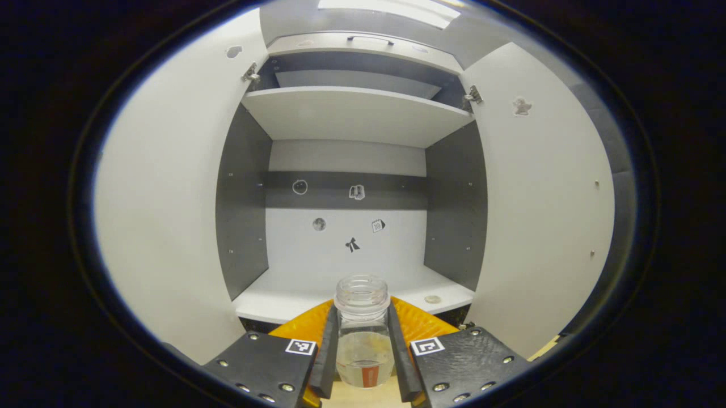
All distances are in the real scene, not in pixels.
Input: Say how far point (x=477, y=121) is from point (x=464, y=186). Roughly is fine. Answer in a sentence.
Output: The straight-line distance between point (x=477, y=121) and point (x=464, y=186) is 18 cm.
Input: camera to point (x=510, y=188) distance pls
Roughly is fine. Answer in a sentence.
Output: The camera's distance to point (x=510, y=188) comes out to 24 cm.
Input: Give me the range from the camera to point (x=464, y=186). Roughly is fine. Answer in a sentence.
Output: Seen from the camera, point (x=464, y=186) lies at a depth of 39 cm.
